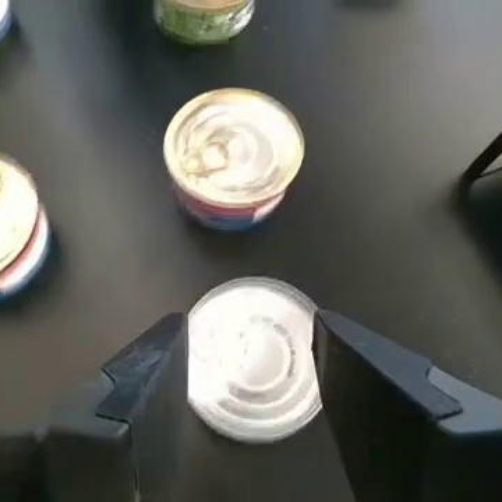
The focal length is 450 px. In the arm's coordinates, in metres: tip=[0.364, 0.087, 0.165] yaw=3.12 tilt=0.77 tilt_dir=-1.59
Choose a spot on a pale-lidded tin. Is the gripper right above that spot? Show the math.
Pale-lidded tin: at (251, 366)
Where the gripper would land: (235, 396)
Error right in the image ≈ 0.009 m
Error up in the image ≈ 0.016 m
Image right, in the arm's axes = (cos(yaw), sin(yaw)) = (cos(3.12), sin(3.12)) = (-1.000, 0.022)
Image up, in the arm's axes = (-sin(yaw), cos(yaw)) = (-0.022, -1.000)
Move = error right × image right + error up × image up = 0.009 × (-1.000, 0.022) + 0.016 × (-0.022, -1.000) = (-0.009, -0.016) m
Goal = tip + move = (0.364, 0.087) + (-0.009, -0.016) = (0.355, 0.071) m
Length of the move = √((-0.009)² + (-0.016)²) = 0.018 m
Lined up (within 0.02 m)? 0.018 < 0.02, so yes
